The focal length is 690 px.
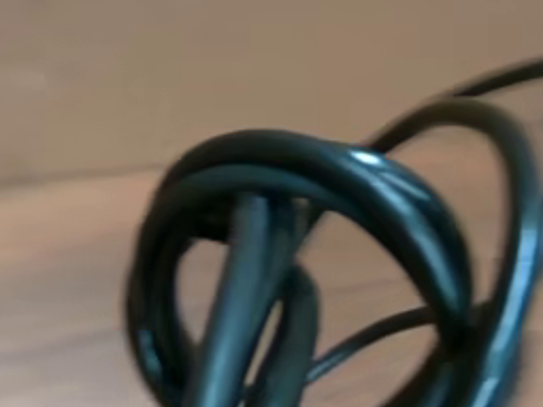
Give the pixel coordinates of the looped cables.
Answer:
[352, 292]

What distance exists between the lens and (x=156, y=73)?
576mm

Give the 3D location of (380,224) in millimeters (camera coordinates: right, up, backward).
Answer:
(16, -3, -108)

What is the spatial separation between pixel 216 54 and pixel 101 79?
101mm

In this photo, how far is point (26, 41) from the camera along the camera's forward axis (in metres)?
0.50

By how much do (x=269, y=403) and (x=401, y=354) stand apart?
523 millimetres

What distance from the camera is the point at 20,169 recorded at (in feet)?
1.90

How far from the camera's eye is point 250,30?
0.59m

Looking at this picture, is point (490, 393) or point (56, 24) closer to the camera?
point (490, 393)

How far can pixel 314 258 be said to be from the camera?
0.64 metres

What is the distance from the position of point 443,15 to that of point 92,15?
0.34m

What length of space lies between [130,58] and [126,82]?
24mm

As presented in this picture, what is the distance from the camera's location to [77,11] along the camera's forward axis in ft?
1.64

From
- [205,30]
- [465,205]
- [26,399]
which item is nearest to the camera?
[26,399]

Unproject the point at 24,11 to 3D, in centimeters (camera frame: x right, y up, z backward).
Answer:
(-17.3, 13.4, -48.0)

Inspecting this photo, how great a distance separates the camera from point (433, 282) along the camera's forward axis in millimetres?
110

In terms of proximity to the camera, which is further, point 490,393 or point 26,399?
point 26,399

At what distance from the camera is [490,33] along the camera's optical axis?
29.20 inches
